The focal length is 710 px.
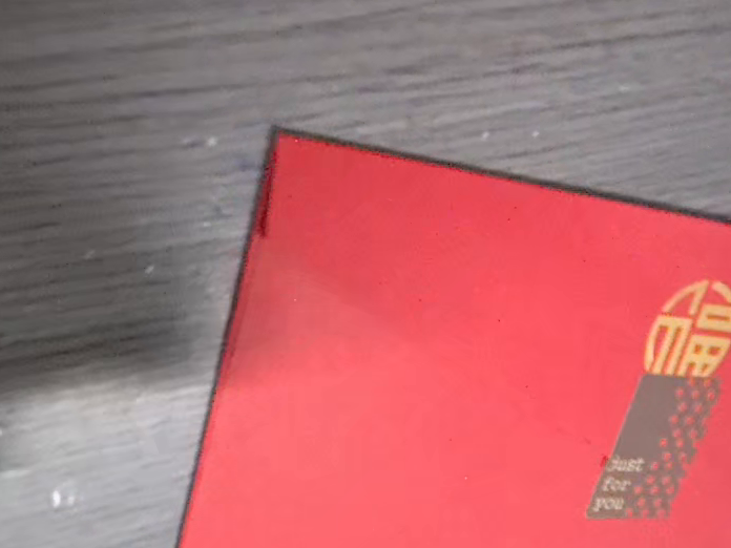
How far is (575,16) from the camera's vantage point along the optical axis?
5.29 inches

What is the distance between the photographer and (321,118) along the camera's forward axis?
0.12 metres

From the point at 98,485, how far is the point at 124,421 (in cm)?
1.2

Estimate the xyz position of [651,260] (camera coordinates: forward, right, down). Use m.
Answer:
(0.164, 0.055, -0.003)

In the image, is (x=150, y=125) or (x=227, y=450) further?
(x=227, y=450)

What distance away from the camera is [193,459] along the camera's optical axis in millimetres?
124

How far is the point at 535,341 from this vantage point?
0.514 feet

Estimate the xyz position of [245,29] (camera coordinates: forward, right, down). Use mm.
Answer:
(104, -18, -34)

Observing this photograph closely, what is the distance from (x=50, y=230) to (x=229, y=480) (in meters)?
0.06

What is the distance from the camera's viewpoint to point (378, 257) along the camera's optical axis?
129mm

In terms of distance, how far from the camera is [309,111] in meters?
0.11

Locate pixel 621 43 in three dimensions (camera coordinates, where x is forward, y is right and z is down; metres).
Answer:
(0.142, 0.043, -0.039)

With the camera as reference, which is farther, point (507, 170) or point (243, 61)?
point (507, 170)

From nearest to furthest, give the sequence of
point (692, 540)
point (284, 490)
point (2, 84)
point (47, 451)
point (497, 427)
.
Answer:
1. point (2, 84)
2. point (47, 451)
3. point (284, 490)
4. point (497, 427)
5. point (692, 540)

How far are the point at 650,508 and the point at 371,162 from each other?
12.4 cm

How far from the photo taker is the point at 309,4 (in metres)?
0.11

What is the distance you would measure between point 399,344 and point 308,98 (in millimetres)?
48

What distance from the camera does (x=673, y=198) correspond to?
164 mm

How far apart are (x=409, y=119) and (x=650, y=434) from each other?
10.4 centimetres

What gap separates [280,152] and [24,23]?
4.3 cm

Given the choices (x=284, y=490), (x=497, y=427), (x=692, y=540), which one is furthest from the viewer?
(x=692, y=540)

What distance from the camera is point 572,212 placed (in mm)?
148
